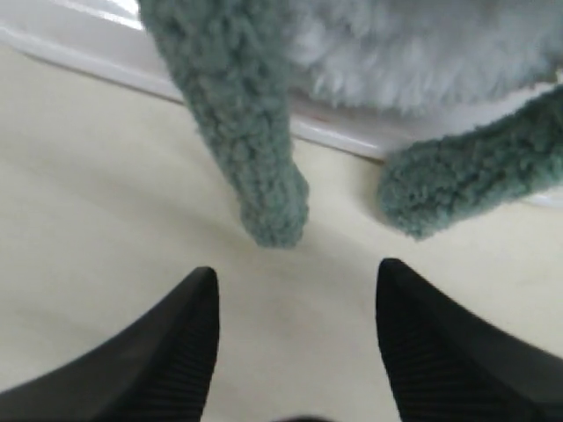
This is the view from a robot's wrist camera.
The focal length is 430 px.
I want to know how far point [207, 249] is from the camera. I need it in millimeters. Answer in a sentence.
Seen from the camera, point [207, 249] lies at a depth of 179 millimeters.
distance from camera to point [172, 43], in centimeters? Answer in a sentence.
The camera sees point [172, 43] at a depth of 8.2 centimeters.
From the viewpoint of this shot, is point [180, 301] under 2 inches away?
No
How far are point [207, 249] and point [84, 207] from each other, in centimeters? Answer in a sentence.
The vector from point [207, 249] to point [84, 207] has a length of 5.0 centimeters.
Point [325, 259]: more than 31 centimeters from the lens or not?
No
